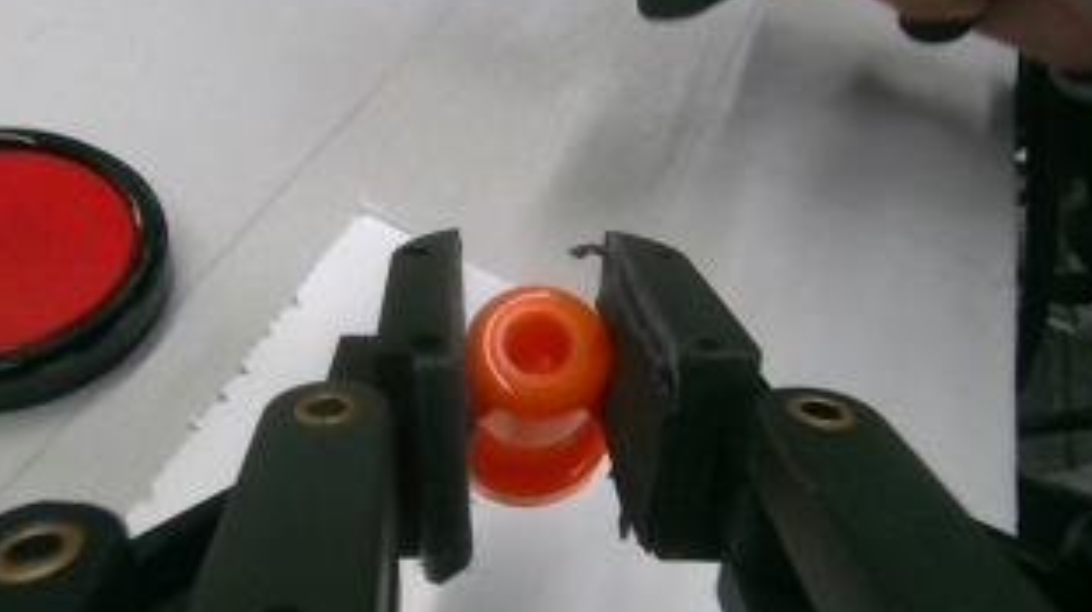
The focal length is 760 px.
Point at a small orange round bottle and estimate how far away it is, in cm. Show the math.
Location: (537, 354)
Edge pixels: (539, 288), (539, 505)
Size in pixels = 505 - 288 = 217 px
Real size: about 2.9 cm
Depth = focal length * real size / size in pixels = 760 * 2.9 / 217 = 10.2 cm
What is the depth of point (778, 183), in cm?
23.6
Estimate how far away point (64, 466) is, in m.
0.145
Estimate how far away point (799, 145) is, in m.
0.250
